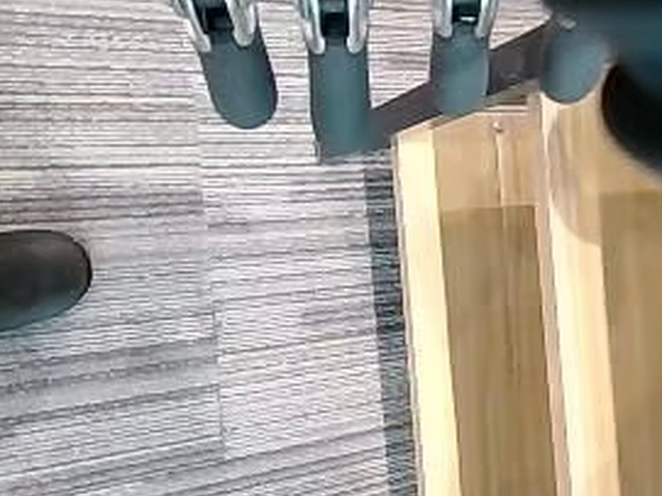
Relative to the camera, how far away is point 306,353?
586 mm

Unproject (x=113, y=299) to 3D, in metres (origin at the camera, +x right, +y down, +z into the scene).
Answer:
(-0.154, 0.036, 0.528)

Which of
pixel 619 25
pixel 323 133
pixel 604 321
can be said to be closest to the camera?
pixel 619 25

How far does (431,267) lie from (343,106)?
15.23 inches

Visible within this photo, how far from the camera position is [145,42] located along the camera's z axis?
21.07 inches

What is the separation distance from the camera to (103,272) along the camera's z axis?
52.5cm

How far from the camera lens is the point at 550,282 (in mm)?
363

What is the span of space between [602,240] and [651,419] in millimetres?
93

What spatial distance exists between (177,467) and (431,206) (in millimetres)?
268

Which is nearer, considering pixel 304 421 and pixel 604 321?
pixel 604 321

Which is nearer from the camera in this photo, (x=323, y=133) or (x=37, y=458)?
(x=323, y=133)

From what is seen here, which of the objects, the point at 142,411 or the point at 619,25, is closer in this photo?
the point at 619,25

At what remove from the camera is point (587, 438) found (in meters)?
0.361

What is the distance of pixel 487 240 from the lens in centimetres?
53.2

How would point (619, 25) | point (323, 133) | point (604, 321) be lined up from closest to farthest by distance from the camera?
1. point (619, 25)
2. point (323, 133)
3. point (604, 321)

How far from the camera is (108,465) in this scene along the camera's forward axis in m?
0.526

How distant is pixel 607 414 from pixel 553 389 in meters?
0.030

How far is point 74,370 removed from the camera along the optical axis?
0.517m

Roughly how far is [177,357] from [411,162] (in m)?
0.224

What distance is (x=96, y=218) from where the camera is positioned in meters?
0.523

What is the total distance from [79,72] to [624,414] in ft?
1.356

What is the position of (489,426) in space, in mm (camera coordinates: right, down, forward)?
(118, 131, 534)

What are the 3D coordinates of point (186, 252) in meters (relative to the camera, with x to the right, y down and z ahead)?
(-0.106, 0.003, 0.548)
